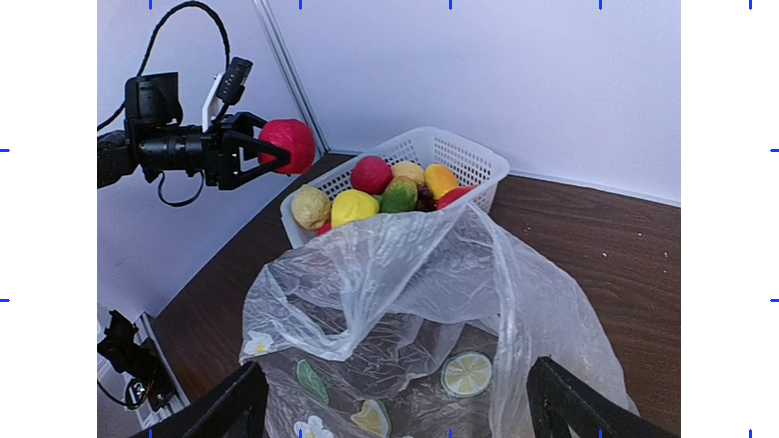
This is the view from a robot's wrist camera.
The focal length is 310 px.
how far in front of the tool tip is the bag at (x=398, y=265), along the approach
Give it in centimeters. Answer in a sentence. It's 10.6 cm.
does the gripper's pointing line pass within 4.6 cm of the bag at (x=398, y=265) yes
